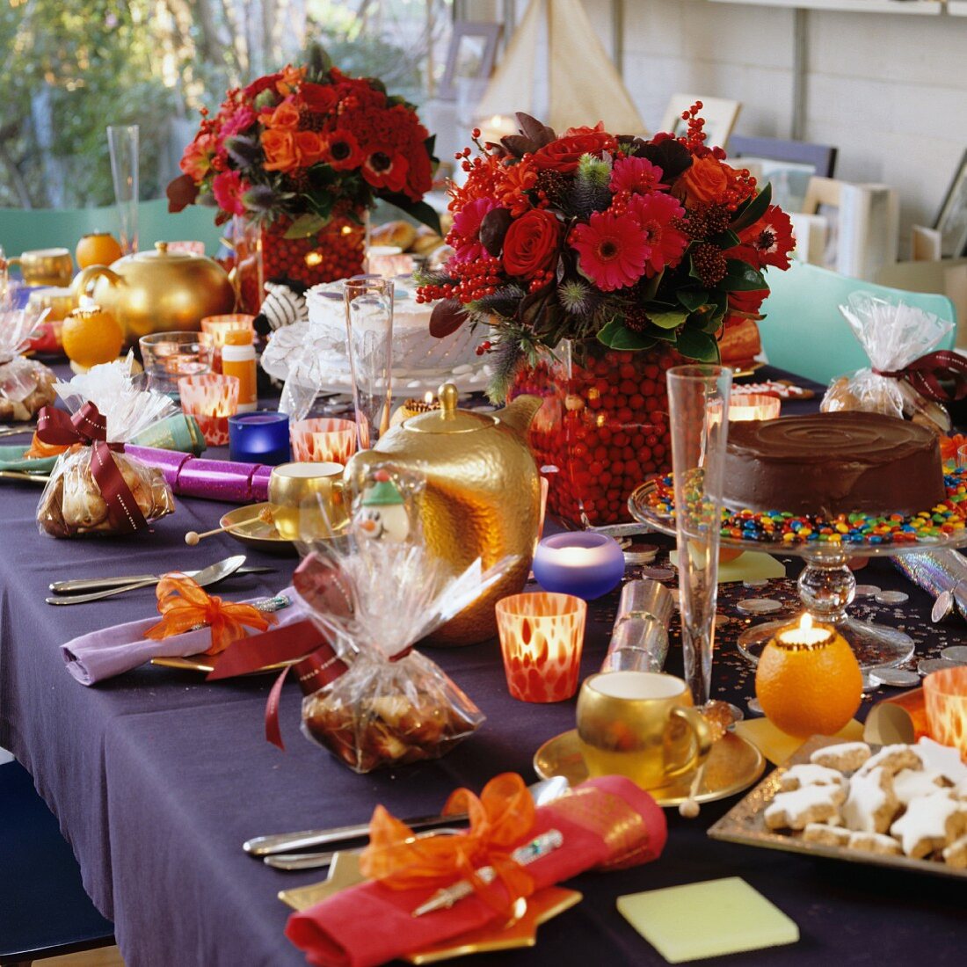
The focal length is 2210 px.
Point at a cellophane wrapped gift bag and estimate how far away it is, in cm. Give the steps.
Pixel: (383, 637)
Edge pixels: (377, 469), (392, 765)
Apparent span = √((392 - 377)² + (765 - 469)²) = 296 px
Actual span ≈ 20.1 cm
Distance = focal length · actual span / apparent span = 2210 · 20.1 / 296 = 150.1 cm
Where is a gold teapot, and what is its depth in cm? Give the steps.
Pixel: (469, 495)
Edge pixels: (447, 383), (496, 632)
Apparent span = √((496 - 447)² + (632 - 383)²) = 254 px
Actual span ≈ 19.3 cm
Distance = focal length · actual span / apparent span = 2210 · 19.3 / 254 = 167.9 cm
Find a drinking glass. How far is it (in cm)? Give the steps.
Pixel: (699, 508)
Edge pixels: (699, 366), (699, 705)
Apparent span = 705 - 366 = 339 px
Actual span ≈ 22.6 cm
Distance = focal length · actual span / apparent span = 2210 · 22.6 / 339 = 147.3 cm
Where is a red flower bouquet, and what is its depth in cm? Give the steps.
Pixel: (602, 289)
Edge pixels: (559, 515), (631, 138)
Apparent span = √((631 - 559)² + (515 - 138)²) = 384 px
Actual span ≈ 33.2 cm
Distance = focal length · actual span / apparent span = 2210 · 33.2 / 384 = 191.1 cm
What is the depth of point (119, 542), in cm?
200.3
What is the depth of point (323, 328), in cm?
238.7
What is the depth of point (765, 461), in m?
1.698
